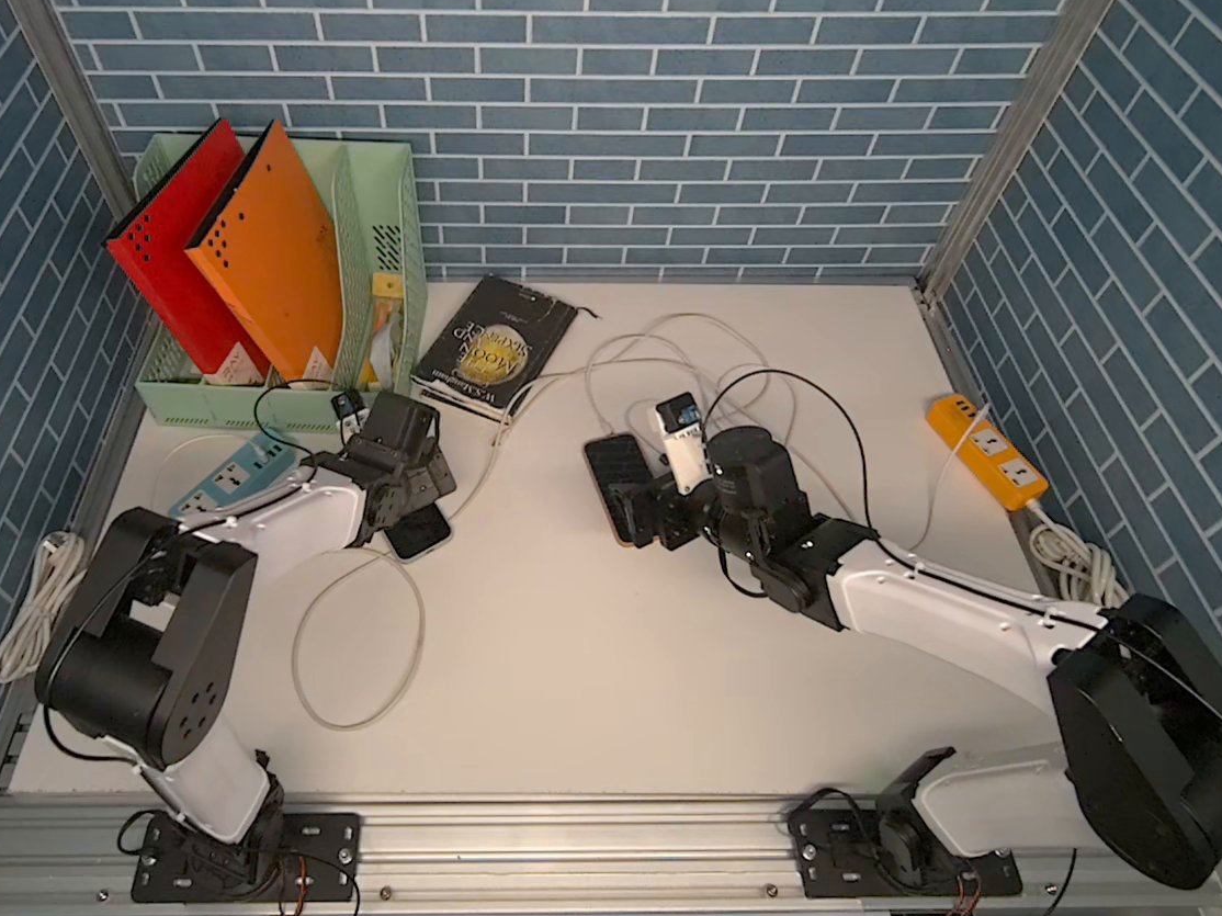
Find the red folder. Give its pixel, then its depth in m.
(147, 247), 0.876 m
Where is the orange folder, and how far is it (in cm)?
(256, 250), 86.6 cm
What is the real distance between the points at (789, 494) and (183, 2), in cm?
84.8
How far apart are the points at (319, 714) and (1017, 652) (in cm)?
64.8
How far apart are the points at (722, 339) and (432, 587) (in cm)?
53.8
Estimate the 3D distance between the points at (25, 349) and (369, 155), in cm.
46.1
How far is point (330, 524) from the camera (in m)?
0.638
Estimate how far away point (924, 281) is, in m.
1.271
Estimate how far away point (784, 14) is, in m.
0.940
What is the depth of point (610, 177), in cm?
112.1
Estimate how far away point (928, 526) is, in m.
0.978
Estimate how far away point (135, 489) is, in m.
1.000
